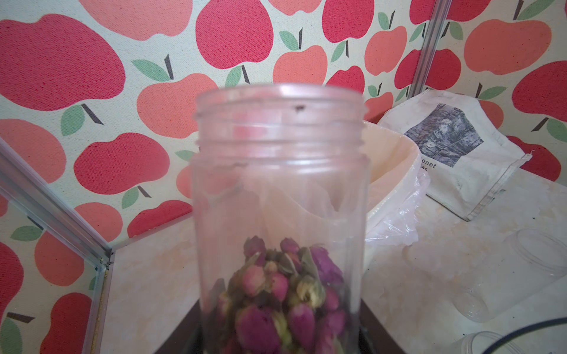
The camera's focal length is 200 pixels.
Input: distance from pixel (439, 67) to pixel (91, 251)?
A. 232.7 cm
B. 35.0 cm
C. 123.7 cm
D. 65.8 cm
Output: C
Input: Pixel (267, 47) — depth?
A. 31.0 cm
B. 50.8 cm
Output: B
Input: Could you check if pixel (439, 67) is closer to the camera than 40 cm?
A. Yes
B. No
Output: B
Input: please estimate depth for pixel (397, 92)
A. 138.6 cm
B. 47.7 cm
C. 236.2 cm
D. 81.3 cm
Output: D
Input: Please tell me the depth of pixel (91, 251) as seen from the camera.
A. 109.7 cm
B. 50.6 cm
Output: B
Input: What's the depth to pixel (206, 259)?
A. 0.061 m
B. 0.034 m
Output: A
